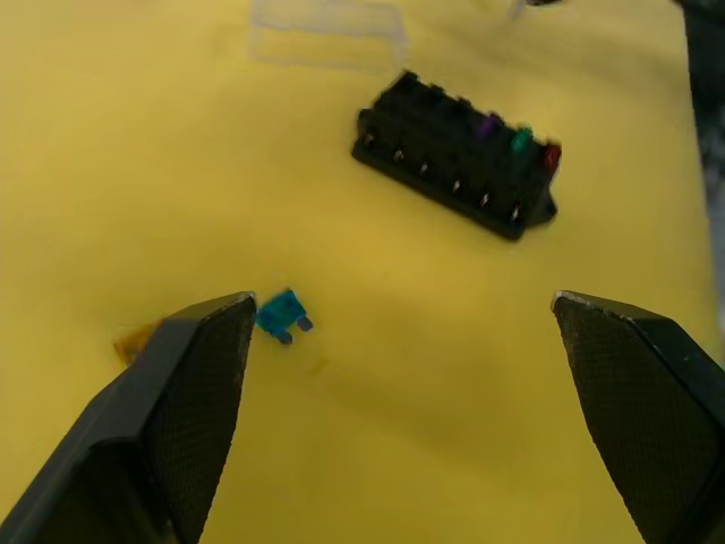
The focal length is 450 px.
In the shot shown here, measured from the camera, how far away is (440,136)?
204 mm

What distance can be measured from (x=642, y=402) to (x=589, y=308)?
0.073ft

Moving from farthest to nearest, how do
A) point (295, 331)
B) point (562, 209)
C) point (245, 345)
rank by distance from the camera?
point (562, 209) > point (295, 331) > point (245, 345)

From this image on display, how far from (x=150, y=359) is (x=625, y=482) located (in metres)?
0.081

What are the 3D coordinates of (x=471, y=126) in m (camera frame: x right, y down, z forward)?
(0.052, -0.066, 0.208)

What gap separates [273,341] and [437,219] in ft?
0.329

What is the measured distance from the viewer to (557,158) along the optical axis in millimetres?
205

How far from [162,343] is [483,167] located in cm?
16.6

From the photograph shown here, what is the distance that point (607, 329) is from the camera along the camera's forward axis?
0.266ft

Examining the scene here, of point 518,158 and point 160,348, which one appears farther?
point 518,158

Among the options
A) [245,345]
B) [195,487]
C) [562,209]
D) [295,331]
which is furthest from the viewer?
[562,209]

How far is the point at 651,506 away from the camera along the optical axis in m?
0.068

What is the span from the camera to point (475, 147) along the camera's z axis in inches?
7.91

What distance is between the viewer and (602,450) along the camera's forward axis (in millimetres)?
83

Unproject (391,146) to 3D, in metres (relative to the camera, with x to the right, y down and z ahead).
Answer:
(0.015, -0.058, 0.213)

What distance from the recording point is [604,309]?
83mm

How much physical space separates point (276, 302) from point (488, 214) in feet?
0.348

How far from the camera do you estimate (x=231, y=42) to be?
0.881ft

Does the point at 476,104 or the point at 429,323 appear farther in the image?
the point at 476,104

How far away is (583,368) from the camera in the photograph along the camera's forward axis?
0.090 metres

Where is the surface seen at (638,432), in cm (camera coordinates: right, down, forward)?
(4.5, 2.7, 7.1)

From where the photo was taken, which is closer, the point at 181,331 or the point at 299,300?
the point at 181,331

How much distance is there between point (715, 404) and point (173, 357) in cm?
7.6
